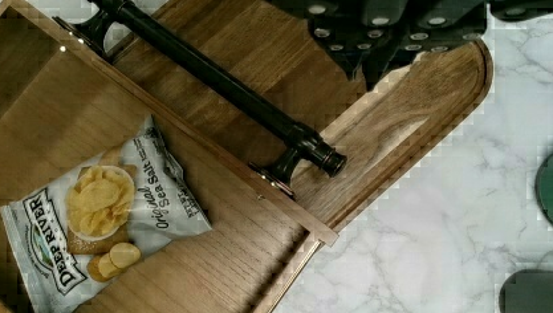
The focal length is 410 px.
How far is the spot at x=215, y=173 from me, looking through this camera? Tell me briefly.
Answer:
From the lens, the spot at x=215, y=173 is about 42.1 cm away.
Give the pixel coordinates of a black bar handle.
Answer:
x=222, y=82
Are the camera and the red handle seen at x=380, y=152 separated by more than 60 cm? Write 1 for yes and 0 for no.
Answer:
This image doesn't seem to have a red handle in it.
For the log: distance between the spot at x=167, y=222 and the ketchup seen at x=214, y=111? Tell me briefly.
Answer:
I don't see any ketchup in this image.
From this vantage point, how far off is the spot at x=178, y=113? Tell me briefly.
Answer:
The distance between the lens and the spot at x=178, y=113 is 44.8 cm.
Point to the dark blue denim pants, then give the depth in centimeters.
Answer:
I don't see any dark blue denim pants in this image.
